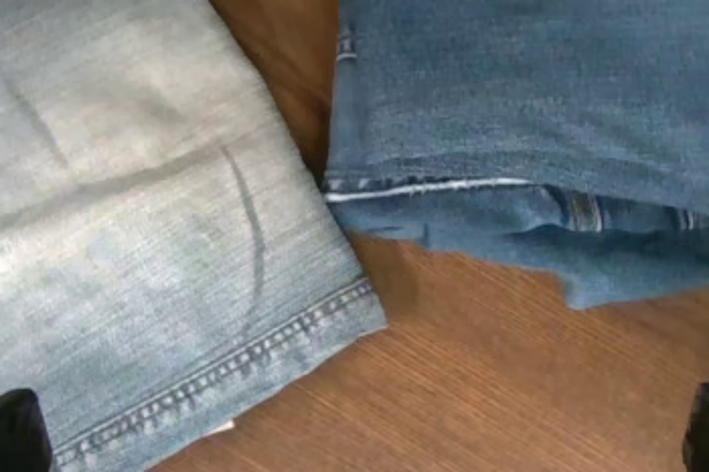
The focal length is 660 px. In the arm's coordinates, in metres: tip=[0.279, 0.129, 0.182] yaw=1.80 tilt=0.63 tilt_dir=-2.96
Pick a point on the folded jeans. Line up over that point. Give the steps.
Folded jeans: at (564, 27)
Going straight down, the gripper lands at: (353, 346)
Gap right in the picture ≈ 0.078 m
Gap up in the picture ≈ 0.123 m
Picture right, in the arm's axes = (cos(yaw), sin(yaw)) = (cos(1.80), sin(1.80)) = (-0.227, 0.974)
Picture up, in the arm's axes = (-sin(yaw), cos(yaw)) = (-0.974, -0.227)
Move = gap right × picture right + gap up × picture up = 0.078 × (-0.227, 0.974) + 0.123 × (-0.974, -0.227) = (-0.138, 0.048) m
Goal = tip + move = (0.279, 0.129) + (-0.138, 0.048) = (0.141, 0.177) m
Length of the move = √((-0.138)² + 0.048²) = 0.146 m
Lined up to begin with (within 0.02 m)? 0.146 ≥ 0.02, so no
